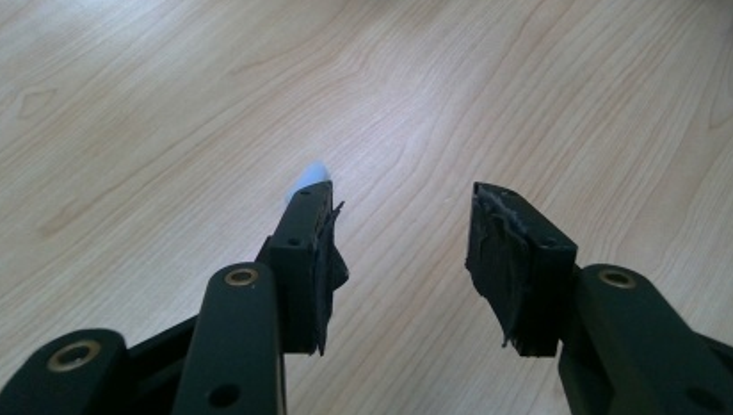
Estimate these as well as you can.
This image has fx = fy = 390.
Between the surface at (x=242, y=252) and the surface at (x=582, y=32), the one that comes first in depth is the surface at (x=242, y=252).
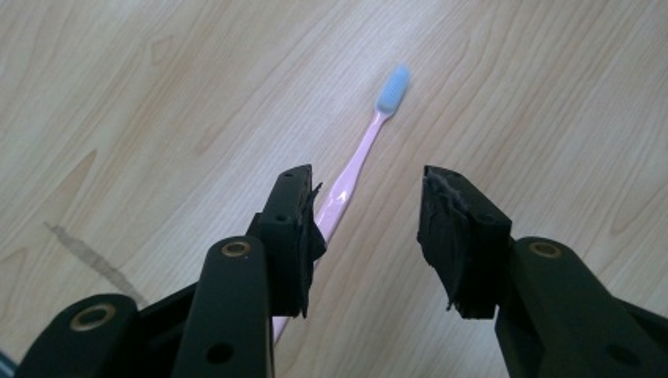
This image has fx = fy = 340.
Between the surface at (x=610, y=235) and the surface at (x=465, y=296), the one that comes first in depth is the surface at (x=465, y=296).
